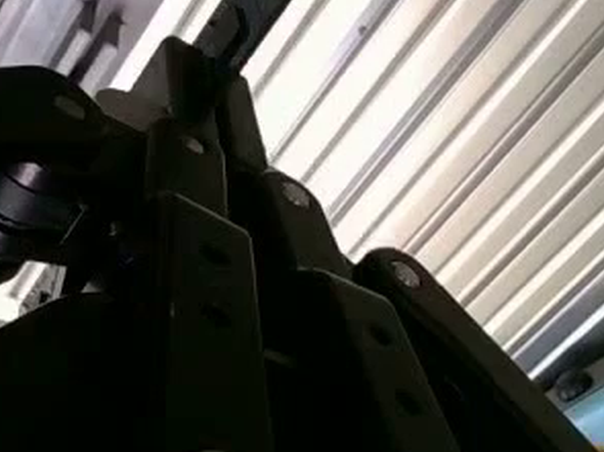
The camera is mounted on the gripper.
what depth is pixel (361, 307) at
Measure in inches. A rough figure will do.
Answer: 4 in.
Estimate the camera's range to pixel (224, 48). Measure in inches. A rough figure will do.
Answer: 6 in.
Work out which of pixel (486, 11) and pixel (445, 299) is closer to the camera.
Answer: Pixel (445, 299).
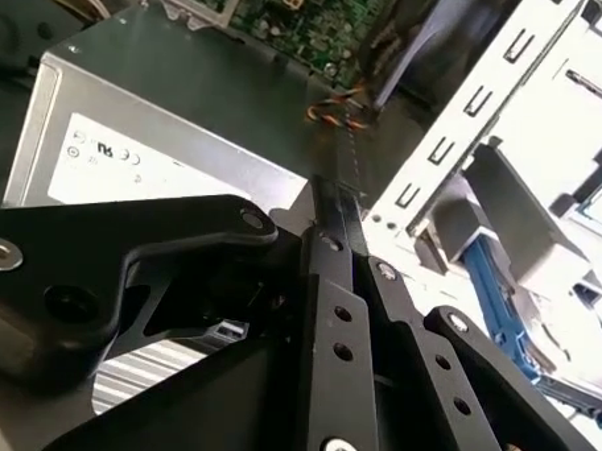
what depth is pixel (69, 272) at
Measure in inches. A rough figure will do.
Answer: 3 in.
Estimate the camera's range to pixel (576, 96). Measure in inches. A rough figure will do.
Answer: 14 in.
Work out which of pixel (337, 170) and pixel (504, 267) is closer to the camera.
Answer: Pixel (337, 170).
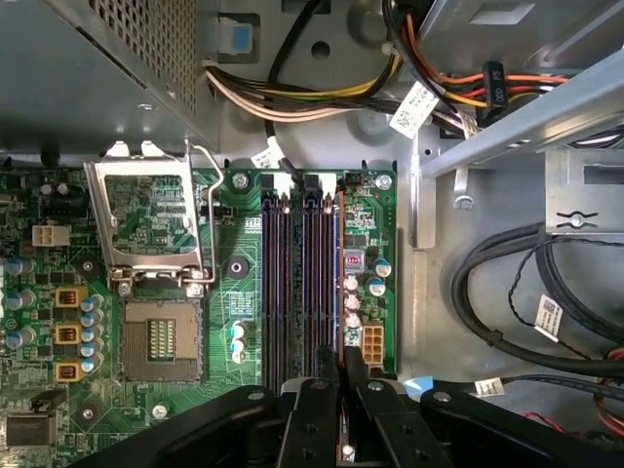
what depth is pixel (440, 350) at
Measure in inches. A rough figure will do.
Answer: 8 in.
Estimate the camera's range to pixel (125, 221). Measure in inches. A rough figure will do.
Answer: 8 in.
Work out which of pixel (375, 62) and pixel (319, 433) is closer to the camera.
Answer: Pixel (319, 433).
